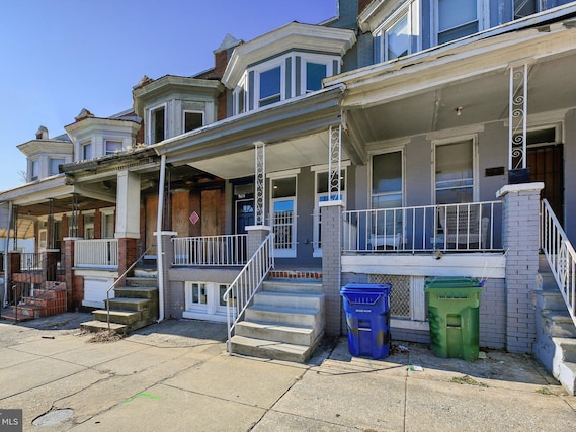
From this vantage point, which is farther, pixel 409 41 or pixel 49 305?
pixel 49 305

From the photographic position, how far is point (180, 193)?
10509mm

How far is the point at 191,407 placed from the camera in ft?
10.4

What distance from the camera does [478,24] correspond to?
6.37 m

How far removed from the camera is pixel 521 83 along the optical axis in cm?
482

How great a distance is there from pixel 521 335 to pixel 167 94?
38.7ft

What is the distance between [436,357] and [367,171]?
4.55 metres

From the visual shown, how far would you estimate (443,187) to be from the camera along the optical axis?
6914 mm

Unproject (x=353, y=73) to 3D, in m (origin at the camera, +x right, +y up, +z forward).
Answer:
(1.14, 2.50, 5.15)

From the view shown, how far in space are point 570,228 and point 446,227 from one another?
231 cm

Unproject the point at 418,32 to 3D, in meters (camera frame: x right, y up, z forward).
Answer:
(3.03, 4.27, 6.92)

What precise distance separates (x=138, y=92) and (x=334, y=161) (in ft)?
28.2

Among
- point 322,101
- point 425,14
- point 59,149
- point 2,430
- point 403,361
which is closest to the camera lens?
point 2,430

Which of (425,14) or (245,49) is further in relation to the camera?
(245,49)

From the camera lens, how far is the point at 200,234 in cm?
1005

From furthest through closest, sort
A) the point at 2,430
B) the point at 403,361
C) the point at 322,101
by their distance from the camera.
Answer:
the point at 322,101 → the point at 403,361 → the point at 2,430

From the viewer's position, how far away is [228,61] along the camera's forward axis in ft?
34.9

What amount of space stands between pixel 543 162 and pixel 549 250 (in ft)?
8.87

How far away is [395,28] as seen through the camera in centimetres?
774

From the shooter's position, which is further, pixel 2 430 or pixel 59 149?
pixel 59 149

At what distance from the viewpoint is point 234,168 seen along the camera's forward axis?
856cm

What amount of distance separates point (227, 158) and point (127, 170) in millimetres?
3260

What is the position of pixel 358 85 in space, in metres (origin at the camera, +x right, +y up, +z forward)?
(1.24, 2.29, 5.17)
